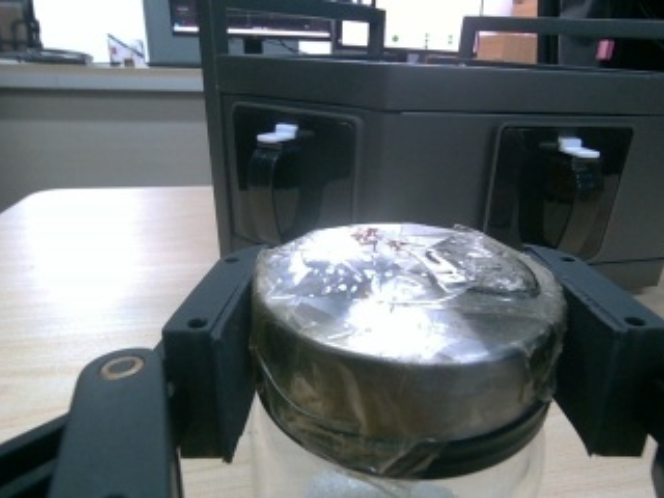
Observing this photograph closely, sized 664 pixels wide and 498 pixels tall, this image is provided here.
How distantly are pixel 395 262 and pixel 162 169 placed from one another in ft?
5.16

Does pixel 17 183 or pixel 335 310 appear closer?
pixel 335 310

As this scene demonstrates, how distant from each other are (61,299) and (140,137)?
137.5 centimetres

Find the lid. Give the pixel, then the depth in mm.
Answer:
[407,301], 75 mm

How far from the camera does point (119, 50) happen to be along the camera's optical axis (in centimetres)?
161.6

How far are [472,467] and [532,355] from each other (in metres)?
0.02

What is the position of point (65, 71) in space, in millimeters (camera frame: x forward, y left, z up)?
(1364, 789, 527)

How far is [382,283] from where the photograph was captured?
80 mm

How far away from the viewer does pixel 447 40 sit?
72.79 inches

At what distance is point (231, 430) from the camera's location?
0.07 m

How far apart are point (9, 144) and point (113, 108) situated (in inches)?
12.61

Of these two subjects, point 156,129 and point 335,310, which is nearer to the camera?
point 335,310

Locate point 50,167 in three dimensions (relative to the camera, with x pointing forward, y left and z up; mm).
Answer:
(1450, 883, 258)

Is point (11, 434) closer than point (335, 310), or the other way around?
point (335, 310)

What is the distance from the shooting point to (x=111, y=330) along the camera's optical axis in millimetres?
216

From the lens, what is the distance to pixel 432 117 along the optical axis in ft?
0.60

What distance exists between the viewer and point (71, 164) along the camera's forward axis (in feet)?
4.79

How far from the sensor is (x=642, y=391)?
0.07 metres
